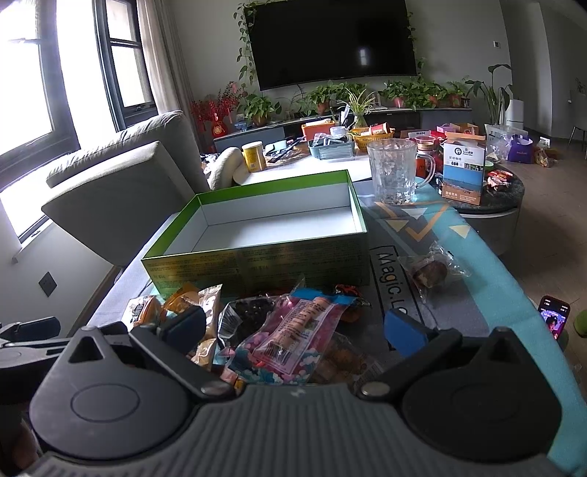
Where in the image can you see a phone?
(554, 316)

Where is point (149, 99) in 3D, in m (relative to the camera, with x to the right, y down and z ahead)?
(-1.361, -1.356, 2.019)

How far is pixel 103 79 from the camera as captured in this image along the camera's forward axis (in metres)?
1.373

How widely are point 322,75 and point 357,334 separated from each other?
266.2 centimetres

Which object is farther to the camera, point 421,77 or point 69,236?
point 421,77

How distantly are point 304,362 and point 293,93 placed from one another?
2.714m

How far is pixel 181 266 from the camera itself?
0.307m

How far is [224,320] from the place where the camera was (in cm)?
22.2

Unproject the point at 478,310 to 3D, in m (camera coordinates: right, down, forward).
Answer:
(0.186, 0.068, 0.227)

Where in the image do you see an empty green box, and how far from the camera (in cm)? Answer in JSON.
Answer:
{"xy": [257, 264], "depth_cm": 29.7}

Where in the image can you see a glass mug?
(394,173)

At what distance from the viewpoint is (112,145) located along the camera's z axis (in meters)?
0.645

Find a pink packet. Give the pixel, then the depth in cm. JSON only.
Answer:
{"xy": [294, 330], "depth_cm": 19.2}

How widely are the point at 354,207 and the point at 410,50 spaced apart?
2757mm

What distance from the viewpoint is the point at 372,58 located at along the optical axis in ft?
7.042

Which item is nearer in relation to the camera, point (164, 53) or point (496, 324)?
point (496, 324)

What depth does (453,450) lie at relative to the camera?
0.107 feet

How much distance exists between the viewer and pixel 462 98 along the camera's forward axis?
216.1cm

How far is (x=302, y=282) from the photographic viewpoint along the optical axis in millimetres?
277

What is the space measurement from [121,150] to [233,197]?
18.83 inches

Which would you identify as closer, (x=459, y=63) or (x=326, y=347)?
(x=326, y=347)
